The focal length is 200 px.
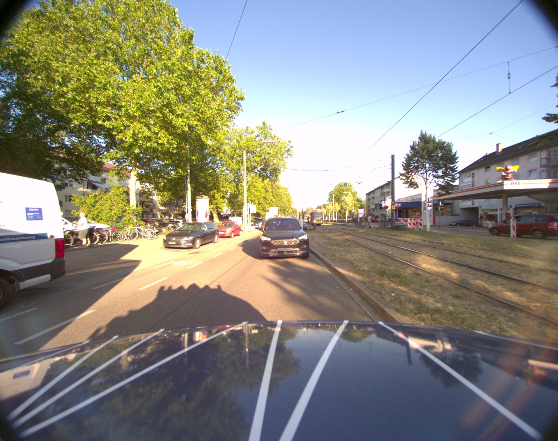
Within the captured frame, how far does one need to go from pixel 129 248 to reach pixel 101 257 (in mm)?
2403

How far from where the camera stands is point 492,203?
1454 inches

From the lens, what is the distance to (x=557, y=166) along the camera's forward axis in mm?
27222

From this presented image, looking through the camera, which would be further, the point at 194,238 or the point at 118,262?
the point at 194,238

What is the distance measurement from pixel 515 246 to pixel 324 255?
9.13 meters

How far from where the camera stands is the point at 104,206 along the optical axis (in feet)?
52.9

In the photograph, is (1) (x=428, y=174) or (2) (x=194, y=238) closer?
(2) (x=194, y=238)

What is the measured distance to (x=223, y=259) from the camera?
8663mm

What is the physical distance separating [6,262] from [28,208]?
1.06 m

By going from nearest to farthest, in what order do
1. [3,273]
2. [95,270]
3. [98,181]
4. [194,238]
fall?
1. [3,273]
2. [95,270]
3. [194,238]
4. [98,181]

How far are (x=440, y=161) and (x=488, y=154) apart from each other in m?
44.8

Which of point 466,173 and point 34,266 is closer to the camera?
point 34,266

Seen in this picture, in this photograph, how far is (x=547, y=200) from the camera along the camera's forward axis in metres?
28.3

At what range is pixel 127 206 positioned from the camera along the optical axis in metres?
14.9

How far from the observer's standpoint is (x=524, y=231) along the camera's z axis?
12896mm

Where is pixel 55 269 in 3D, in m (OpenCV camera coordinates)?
(-4.89, 1.00, 4.25)

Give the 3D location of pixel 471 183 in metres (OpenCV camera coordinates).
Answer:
(40.37, -8.25, 41.36)

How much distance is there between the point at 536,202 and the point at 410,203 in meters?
24.4

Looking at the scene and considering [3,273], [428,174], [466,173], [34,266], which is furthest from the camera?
[466,173]

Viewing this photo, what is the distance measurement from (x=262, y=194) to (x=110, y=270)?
173 ft

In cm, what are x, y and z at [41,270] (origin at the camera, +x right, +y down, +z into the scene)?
(-491, 99, 404)

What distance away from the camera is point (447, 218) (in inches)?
1769

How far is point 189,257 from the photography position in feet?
30.1
